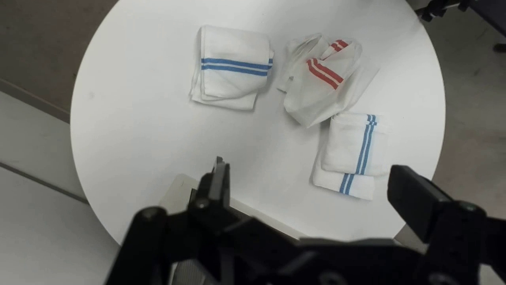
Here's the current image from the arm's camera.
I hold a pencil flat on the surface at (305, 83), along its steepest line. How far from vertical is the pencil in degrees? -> 23
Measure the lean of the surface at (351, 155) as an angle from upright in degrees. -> 87
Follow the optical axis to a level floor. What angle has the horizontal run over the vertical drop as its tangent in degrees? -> 18
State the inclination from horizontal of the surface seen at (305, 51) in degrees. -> 12
